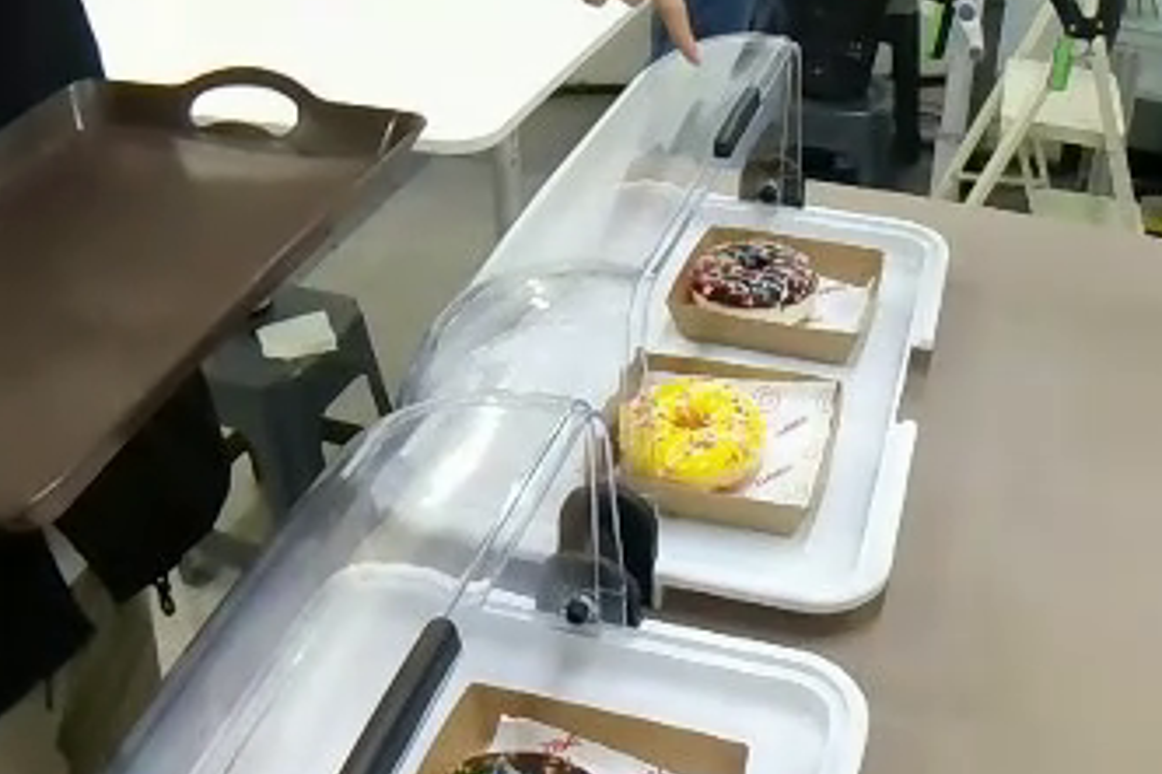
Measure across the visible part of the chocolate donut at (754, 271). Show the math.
True size: about 9.7 cm
Edges: (691, 274), (817, 274)
Size in the image = 817 - 691 = 126 px
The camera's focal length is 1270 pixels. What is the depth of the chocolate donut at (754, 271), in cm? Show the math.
Distance = focal length * true size / size in the image = 1270 * 9.7 / 126 = 97.8 cm
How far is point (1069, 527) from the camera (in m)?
0.776
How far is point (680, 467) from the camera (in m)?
0.752
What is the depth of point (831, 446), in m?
0.799
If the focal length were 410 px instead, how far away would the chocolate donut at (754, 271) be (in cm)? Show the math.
Distance = focal length * true size / size in the image = 410 * 9.7 / 126 = 31.6 cm
